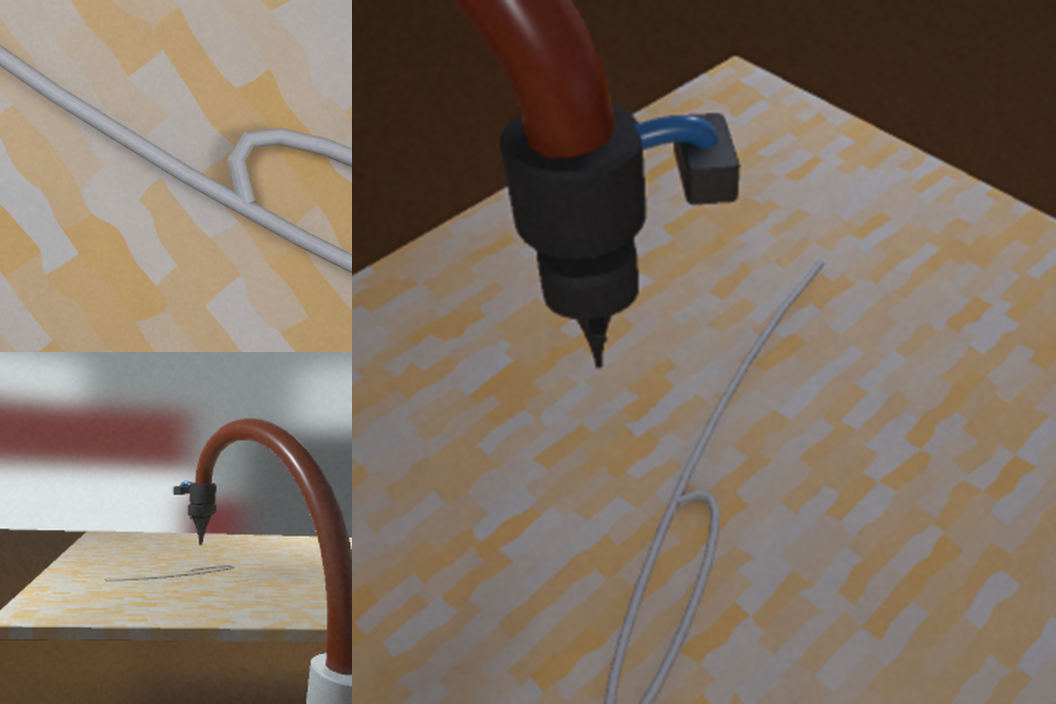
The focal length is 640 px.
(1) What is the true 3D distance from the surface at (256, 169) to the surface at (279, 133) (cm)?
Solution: Around 1.7 centimetres
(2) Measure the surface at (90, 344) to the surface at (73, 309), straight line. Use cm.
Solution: Around 1.5 centimetres
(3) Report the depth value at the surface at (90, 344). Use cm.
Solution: Around 24.4 centimetres
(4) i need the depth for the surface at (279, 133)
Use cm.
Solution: Around 23.8 centimetres
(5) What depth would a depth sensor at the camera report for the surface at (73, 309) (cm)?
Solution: Around 24.2 centimetres
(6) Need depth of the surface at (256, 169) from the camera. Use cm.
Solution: Around 24.5 centimetres
